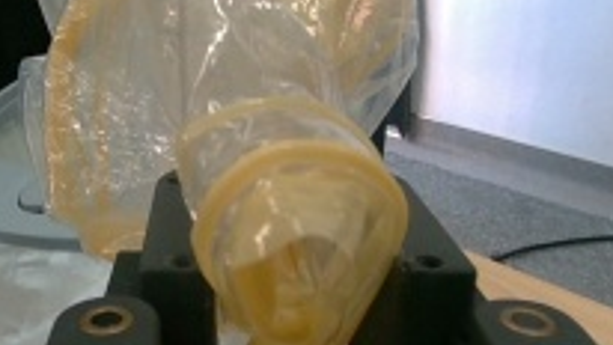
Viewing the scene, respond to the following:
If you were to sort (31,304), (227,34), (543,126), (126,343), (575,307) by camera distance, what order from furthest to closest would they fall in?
(543,126), (575,307), (31,304), (227,34), (126,343)

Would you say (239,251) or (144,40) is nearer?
(239,251)

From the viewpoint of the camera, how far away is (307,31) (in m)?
0.095

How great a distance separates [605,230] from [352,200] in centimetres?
177.8

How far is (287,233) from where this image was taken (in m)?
0.074

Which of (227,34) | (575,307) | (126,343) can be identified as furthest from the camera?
(575,307)

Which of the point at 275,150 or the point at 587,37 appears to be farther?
the point at 587,37

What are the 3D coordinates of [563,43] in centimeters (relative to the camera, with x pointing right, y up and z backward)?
(64.9, 33.1, -175.4)

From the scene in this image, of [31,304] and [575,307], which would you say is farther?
[575,307]

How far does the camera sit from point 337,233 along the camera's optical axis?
7.6 cm

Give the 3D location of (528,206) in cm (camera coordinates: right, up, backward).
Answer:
(58.2, -9.2, -181.2)

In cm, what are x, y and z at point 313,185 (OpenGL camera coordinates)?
(0.1, -0.2, -7.7)

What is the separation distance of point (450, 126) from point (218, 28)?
2.025m

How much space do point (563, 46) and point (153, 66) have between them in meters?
1.819

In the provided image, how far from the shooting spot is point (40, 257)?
0.717 feet

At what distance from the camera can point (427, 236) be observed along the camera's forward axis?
8.5 centimetres

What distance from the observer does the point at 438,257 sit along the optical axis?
3.17 inches

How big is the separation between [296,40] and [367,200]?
0.091 feet

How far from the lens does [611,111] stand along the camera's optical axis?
1.756 meters

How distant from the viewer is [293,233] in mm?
73

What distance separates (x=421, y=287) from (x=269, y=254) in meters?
0.018

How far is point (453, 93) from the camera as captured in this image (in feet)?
6.648

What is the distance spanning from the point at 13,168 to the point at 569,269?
152.1 cm
